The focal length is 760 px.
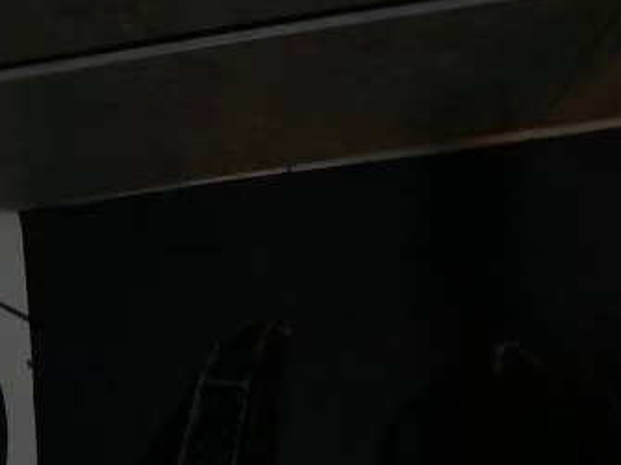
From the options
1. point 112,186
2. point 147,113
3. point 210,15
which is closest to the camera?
point 210,15

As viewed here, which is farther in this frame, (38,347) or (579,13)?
(38,347)

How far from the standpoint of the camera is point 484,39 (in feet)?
1.370

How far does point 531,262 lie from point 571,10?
303 mm

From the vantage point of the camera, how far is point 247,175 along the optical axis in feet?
2.223

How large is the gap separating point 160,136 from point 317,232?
8.15 inches

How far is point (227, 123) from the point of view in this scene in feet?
1.664

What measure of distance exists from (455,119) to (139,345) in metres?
0.350

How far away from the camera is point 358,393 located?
65.8 cm

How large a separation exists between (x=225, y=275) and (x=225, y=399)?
1.992 feet

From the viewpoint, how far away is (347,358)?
0.663m

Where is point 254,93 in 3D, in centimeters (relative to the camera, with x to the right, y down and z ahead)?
(-3.3, -8.4, 45.8)

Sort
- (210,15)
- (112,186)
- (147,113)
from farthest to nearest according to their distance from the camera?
(112,186) → (147,113) → (210,15)

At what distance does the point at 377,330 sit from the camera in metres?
0.663

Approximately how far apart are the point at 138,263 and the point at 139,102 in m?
0.277

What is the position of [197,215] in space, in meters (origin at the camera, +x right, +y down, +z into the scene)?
(-0.103, -0.015, 0.696)

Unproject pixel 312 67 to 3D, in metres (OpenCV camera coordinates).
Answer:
(0.002, -0.094, 0.429)

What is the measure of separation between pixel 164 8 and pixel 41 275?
0.436 metres

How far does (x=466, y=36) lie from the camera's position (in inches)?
16.10

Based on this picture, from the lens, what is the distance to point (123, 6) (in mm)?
335

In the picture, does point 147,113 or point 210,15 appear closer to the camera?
point 210,15

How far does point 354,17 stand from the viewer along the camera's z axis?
0.376 meters
